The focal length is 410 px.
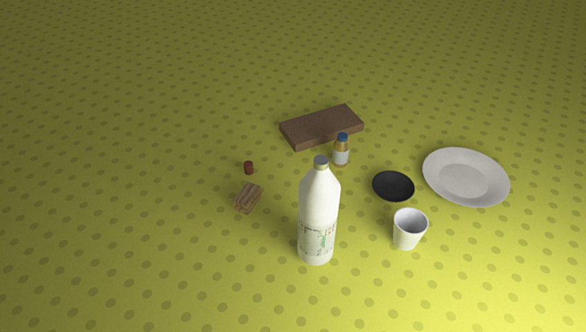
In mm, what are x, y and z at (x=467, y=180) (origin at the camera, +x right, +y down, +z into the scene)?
(503, 43, 1171)

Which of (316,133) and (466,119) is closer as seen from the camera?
(316,133)

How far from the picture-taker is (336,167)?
3.985 ft

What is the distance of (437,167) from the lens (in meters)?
1.204

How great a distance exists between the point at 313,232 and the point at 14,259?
2.420 ft

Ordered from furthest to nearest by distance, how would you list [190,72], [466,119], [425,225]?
1. [190,72]
2. [466,119]
3. [425,225]

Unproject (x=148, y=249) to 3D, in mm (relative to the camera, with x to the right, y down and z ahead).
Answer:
(-360, 207, 1011)

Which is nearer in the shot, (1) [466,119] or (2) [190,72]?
(1) [466,119]

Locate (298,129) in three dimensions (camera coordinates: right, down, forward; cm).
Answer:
(1.9, -11.5, 129.0)

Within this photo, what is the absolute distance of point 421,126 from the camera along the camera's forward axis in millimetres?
1350

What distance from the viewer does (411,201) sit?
1.121m

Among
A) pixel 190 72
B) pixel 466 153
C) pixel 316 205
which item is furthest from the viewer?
pixel 190 72

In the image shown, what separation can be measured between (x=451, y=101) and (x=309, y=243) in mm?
854

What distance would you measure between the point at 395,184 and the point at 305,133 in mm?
317

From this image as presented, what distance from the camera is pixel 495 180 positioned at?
116.1 centimetres

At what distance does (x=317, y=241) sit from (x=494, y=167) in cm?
62.7

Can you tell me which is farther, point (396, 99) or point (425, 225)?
point (396, 99)

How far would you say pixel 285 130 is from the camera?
1288mm

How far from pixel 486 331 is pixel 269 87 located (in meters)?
1.042

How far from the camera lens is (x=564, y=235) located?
3.412 ft

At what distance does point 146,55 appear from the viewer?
66.14 inches

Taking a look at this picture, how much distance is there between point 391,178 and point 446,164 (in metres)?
0.185

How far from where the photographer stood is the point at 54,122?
4.494 feet
